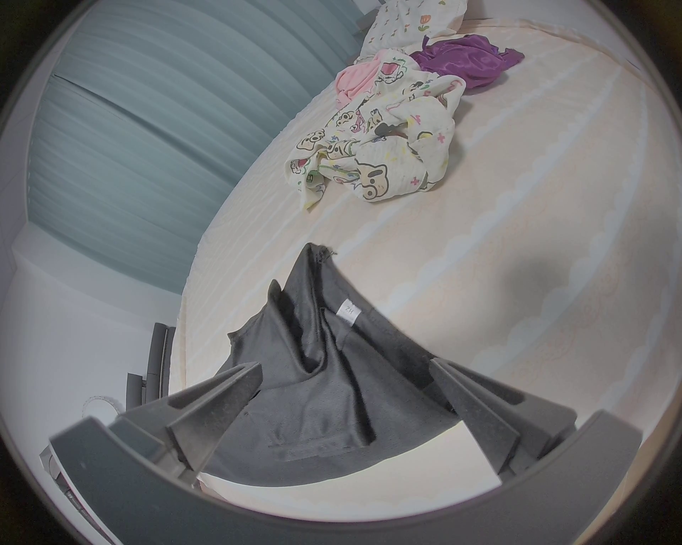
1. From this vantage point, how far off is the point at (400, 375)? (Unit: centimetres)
About 11.3 centimeters
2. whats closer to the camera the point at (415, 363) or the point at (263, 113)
The point at (415, 363)
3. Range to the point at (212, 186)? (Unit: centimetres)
About 123.2 centimeters
